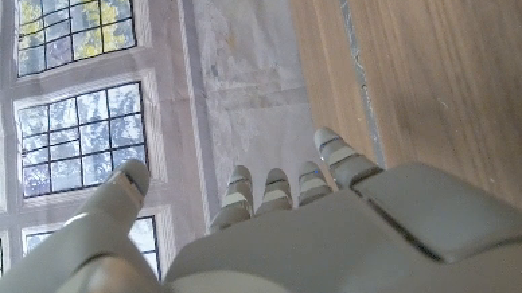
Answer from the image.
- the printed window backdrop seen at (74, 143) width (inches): 6.6
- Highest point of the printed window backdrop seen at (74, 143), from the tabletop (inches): 22.0
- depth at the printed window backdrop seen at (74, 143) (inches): 23.2
